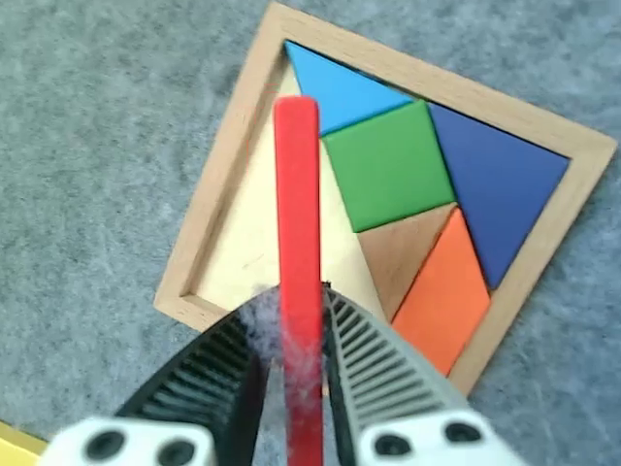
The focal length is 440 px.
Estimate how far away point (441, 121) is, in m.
0.133
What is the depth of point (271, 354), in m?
0.107
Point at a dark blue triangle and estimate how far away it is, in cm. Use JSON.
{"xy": [505, 184], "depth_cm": 13.5}
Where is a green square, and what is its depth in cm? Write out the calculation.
Location: (388, 166)
Endpoints: (337, 183), (439, 149)
Span in pixels = sqrt((439 - 337)^2 + (183 - 149)^2) = 108 px
Actual span: about 3.3 cm
Distance = focal length * actual span / span in pixels = 440 * 3.3 / 108 = 13.4 cm
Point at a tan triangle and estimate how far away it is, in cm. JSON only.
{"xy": [402, 256], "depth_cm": 14.3}
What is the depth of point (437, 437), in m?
0.073
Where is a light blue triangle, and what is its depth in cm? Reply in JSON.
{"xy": [340, 87], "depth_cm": 13.6}
